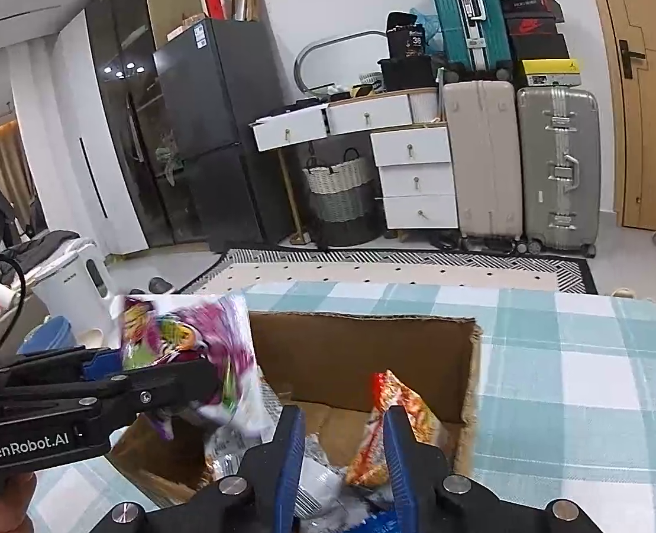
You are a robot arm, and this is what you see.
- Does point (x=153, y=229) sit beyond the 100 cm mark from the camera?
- yes
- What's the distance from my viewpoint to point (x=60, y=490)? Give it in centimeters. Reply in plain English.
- Roughly 28.5 cm.
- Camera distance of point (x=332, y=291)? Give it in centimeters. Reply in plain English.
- That's 58.7 cm.
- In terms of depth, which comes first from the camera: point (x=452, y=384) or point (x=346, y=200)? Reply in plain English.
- Point (x=452, y=384) is nearer.
